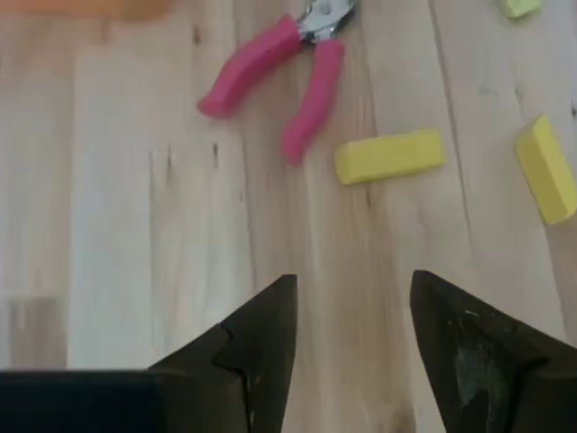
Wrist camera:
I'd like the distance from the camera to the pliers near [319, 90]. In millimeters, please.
That's 222 mm.

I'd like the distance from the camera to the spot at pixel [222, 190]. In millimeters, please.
That's 223 mm.

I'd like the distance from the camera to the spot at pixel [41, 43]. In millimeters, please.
That's 248 mm.

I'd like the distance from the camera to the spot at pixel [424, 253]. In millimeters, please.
That's 209 mm.

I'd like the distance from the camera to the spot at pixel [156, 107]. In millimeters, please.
That's 236 mm.

